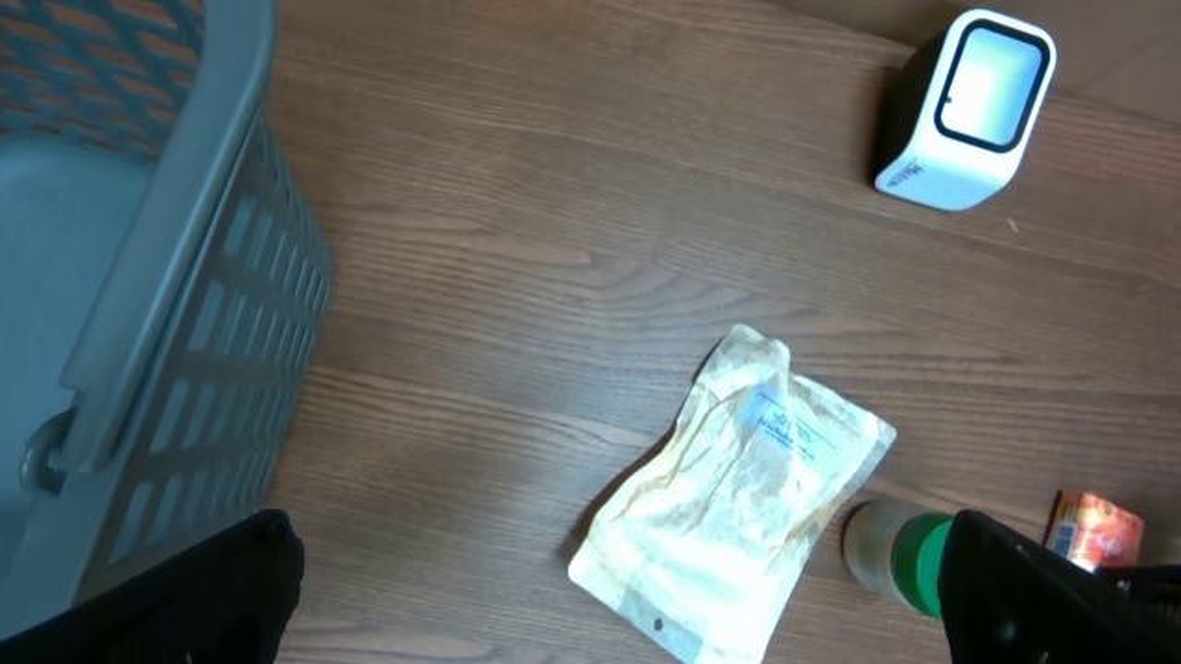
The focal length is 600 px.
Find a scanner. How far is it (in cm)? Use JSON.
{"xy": [969, 107], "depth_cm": 43.8}
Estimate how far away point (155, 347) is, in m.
0.17
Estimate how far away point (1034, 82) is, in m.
0.44
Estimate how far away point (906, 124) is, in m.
0.46
